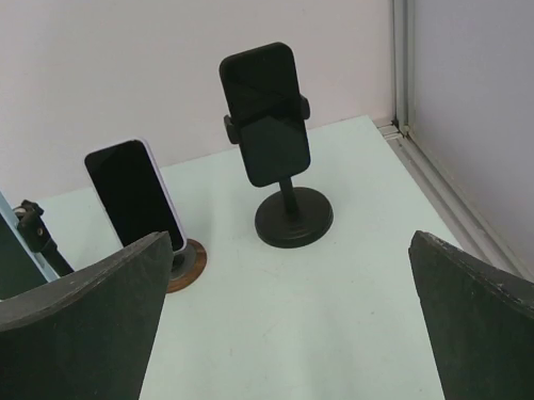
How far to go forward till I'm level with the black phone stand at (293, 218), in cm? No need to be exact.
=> Around 26cm.
